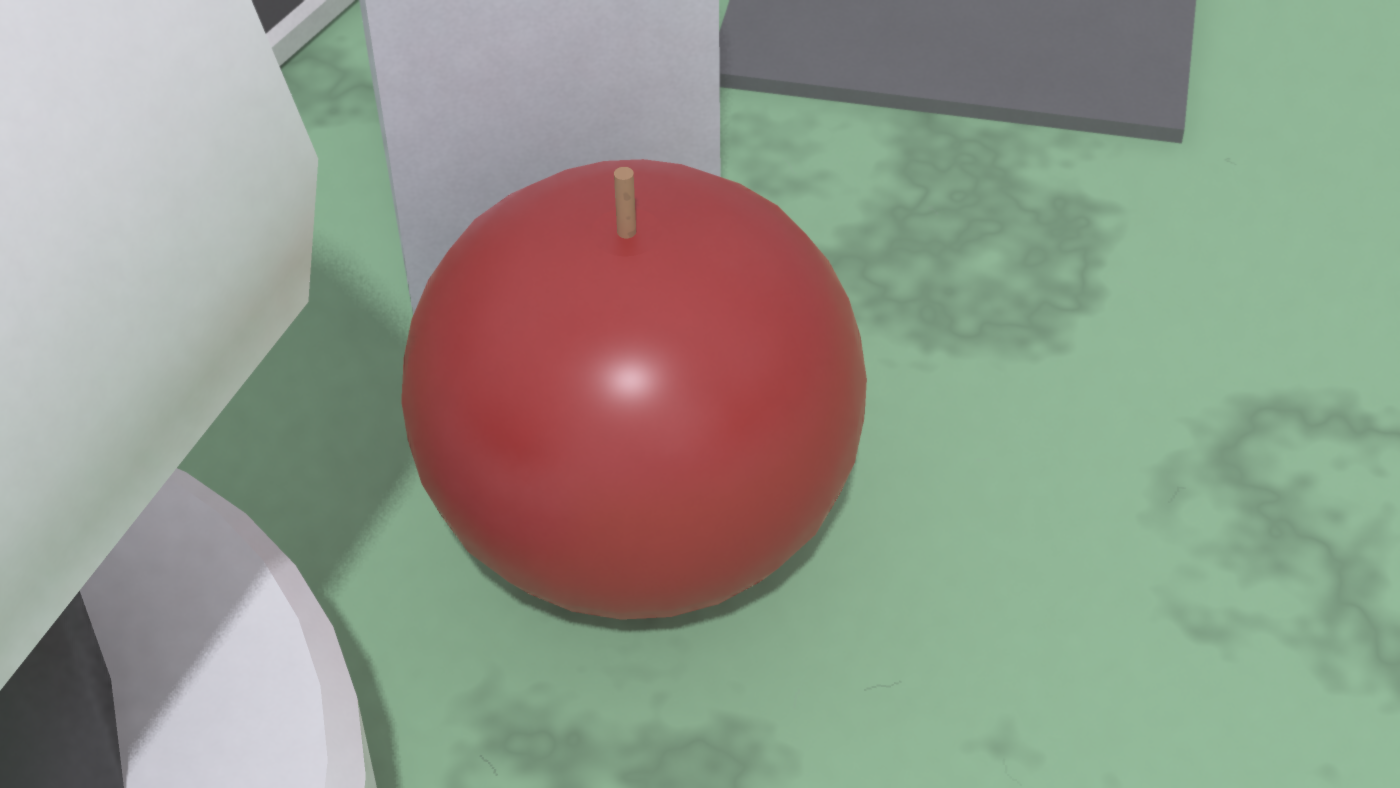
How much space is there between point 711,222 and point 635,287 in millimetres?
16

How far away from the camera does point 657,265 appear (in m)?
0.286

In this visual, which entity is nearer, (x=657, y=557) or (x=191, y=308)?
(x=191, y=308)

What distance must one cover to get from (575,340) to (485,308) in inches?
0.56

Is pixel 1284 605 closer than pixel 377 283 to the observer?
Yes

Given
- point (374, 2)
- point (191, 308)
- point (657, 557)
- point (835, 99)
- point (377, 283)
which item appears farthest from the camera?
point (835, 99)

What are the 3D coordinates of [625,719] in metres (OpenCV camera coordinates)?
(-0.010, 0.045, 0.309)

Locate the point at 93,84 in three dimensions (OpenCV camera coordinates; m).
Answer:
(-0.054, -0.027, 0.196)

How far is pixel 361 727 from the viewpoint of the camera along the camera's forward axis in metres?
0.274

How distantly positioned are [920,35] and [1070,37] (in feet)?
0.090

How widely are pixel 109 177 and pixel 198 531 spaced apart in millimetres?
98

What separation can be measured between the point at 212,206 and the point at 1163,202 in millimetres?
211

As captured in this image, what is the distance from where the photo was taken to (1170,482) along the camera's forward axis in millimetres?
337

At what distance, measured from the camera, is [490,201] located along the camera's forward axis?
34.2 centimetres

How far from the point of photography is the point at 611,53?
0.326 m

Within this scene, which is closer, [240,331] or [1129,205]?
[240,331]

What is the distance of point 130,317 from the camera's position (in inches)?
8.00

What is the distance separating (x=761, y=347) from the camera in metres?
0.285

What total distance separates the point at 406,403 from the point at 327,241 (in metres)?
0.082

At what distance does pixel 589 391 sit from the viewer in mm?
280

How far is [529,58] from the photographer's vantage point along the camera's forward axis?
32.3 cm

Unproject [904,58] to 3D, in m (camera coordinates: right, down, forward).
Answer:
(0.037, -0.061, 0.403)

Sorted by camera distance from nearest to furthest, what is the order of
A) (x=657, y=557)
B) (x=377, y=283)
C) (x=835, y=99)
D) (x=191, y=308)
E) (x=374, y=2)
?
(x=191, y=308) < (x=657, y=557) < (x=374, y=2) < (x=377, y=283) < (x=835, y=99)
